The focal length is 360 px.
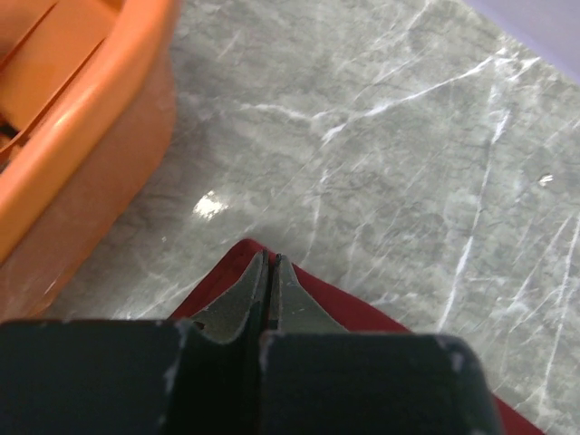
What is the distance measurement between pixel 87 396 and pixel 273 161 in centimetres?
23.0

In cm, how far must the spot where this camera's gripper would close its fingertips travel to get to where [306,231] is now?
10.9

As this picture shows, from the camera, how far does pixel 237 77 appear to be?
0.249 metres

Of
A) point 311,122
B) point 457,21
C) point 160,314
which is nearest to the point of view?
point 160,314

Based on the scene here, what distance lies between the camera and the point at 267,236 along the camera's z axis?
0.823 feet

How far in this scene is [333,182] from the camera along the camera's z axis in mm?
261

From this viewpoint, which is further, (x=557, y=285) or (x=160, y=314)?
(x=557, y=285)

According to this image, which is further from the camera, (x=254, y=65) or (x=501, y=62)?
(x=501, y=62)

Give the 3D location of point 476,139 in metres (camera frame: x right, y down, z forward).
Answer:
(0.151, -0.065, 0.284)

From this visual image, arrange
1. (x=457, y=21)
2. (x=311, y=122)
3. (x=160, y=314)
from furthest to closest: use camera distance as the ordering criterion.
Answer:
(x=457, y=21) → (x=311, y=122) → (x=160, y=314)

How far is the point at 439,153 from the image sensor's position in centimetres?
27.7

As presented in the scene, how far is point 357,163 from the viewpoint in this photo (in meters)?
0.264

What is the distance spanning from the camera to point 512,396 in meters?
0.286

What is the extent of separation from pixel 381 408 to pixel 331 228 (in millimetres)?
232

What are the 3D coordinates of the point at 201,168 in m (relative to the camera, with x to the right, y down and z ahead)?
(-0.060, -0.035, 0.243)

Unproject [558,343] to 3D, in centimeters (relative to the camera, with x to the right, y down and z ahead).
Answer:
(22.8, 10.5, 29.6)

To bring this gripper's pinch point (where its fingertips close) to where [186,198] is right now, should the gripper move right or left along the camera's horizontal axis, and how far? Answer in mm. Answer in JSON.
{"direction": "left", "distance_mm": 64}

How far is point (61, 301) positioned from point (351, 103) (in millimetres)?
240

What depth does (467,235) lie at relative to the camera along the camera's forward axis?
28.1 cm

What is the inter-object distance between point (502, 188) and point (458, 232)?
0.180ft

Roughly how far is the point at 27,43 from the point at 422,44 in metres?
0.269

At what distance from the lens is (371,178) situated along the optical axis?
0.873 ft

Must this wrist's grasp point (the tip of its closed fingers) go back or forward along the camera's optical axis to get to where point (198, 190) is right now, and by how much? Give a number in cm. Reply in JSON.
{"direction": "forward", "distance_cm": 9.3}

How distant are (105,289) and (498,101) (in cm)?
33.1

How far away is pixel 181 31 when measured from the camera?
0.794ft

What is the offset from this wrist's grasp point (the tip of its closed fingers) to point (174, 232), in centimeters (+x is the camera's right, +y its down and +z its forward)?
(-7.1, -0.9, 9.0)
